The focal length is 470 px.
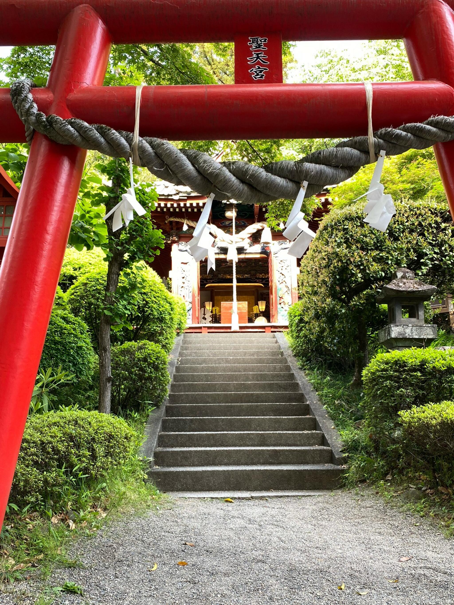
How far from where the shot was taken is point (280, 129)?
7.09 ft

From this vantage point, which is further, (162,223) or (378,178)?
(162,223)

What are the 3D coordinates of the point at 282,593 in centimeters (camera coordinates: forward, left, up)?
(272, -32, -169)

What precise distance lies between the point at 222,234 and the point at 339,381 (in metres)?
6.97

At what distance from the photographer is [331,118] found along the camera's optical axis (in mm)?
2135

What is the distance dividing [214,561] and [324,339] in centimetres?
506

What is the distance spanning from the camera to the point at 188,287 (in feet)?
43.4

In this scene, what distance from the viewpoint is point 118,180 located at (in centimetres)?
501

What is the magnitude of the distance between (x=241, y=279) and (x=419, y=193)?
1078cm

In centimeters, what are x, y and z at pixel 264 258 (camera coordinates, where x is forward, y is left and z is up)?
(1570, -126, 147)

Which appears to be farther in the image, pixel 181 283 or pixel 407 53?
pixel 181 283

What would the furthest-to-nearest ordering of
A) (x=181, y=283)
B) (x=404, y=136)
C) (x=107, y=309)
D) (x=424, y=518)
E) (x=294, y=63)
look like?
1. (x=181, y=283)
2. (x=294, y=63)
3. (x=107, y=309)
4. (x=424, y=518)
5. (x=404, y=136)

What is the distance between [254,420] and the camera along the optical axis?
21.1ft

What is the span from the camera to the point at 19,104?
2049 mm

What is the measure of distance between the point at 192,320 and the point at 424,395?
8723 millimetres

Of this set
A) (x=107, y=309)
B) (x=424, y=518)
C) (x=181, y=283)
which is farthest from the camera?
(x=181, y=283)

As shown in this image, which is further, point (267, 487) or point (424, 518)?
point (267, 487)

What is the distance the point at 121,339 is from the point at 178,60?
4.51 meters

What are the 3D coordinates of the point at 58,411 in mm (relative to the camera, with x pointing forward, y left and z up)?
(4449, 1600, -1040)

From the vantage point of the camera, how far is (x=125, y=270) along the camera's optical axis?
17.3 ft

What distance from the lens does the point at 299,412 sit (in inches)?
272

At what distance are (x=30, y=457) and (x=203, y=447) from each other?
288 cm

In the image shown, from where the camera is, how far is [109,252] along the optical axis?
507cm
